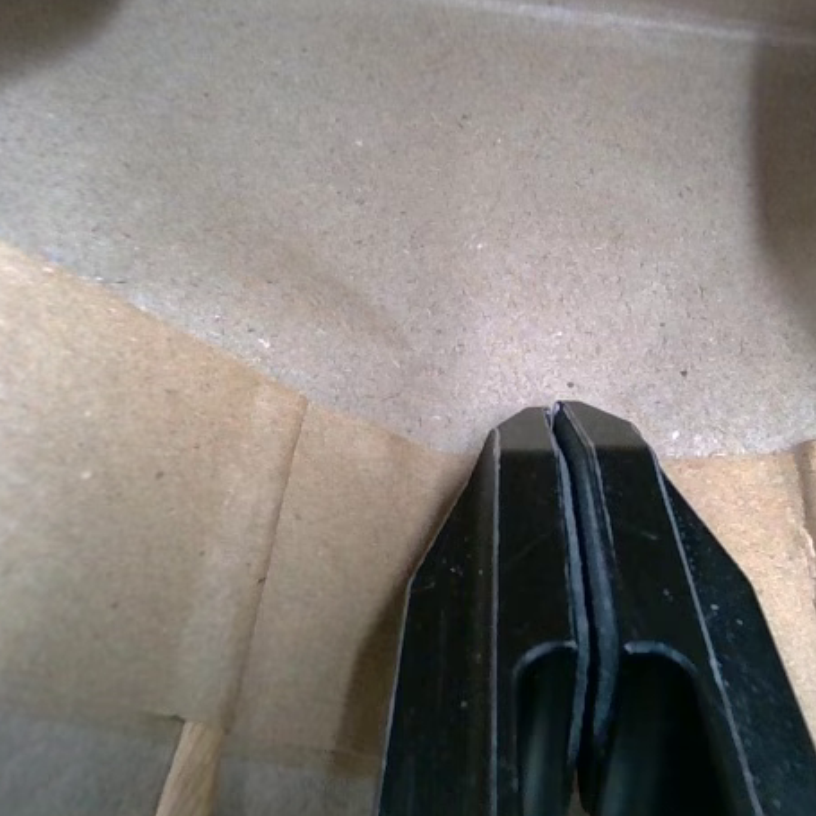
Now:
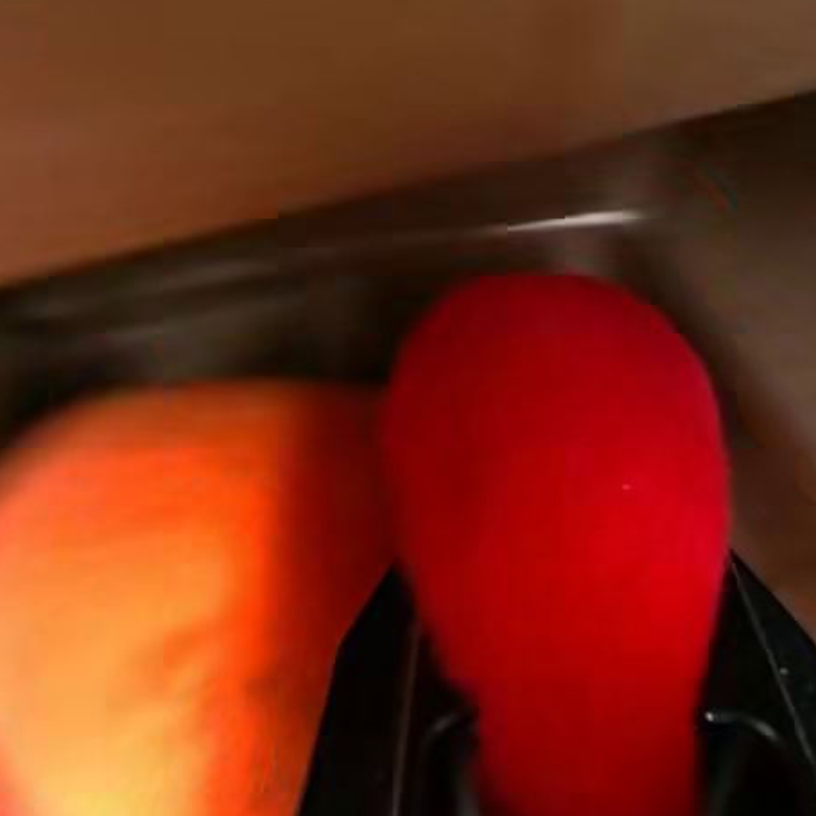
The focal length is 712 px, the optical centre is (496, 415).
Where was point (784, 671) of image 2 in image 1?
on the gripper
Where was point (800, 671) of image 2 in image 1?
on the gripper
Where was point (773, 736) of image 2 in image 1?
on the gripper
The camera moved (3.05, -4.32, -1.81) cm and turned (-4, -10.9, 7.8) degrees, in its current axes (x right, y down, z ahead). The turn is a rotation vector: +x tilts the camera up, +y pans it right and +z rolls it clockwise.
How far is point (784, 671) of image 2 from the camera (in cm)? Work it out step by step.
Same point in image 1: it moves with the camera, so can't triangulate
Depth ≈ 6.4 cm
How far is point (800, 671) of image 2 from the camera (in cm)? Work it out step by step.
Same point in image 1: it moves with the camera, so can't triangulate
Depth ≈ 6.4 cm
